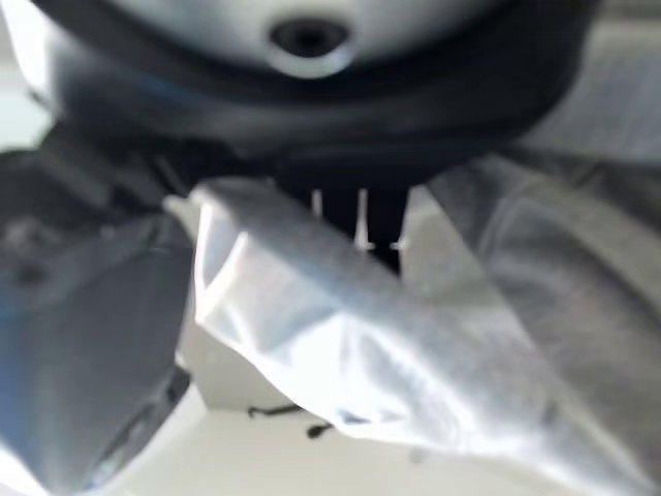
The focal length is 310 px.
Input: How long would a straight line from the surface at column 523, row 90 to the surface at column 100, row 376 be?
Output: 3.7 in
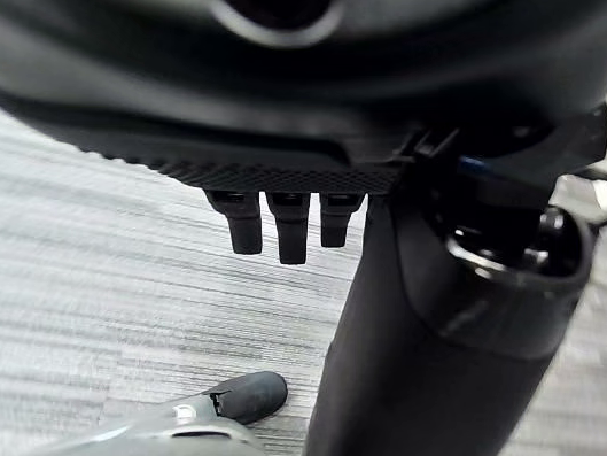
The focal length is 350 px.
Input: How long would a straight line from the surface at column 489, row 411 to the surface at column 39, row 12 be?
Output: 3.9 in
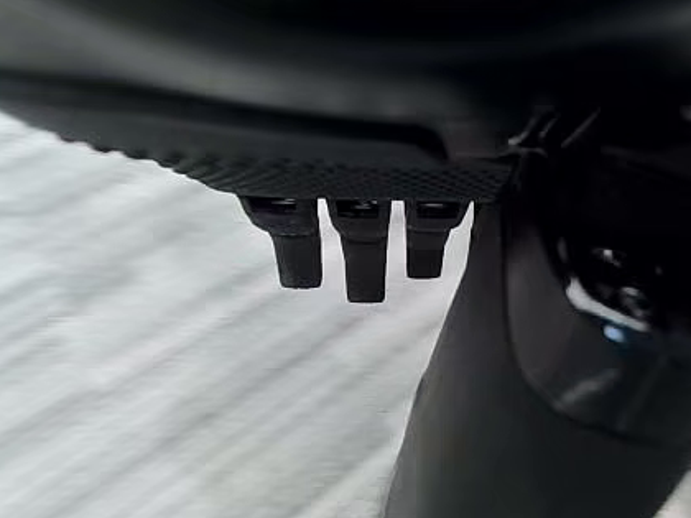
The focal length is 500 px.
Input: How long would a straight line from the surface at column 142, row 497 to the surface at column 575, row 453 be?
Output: 23.4 in
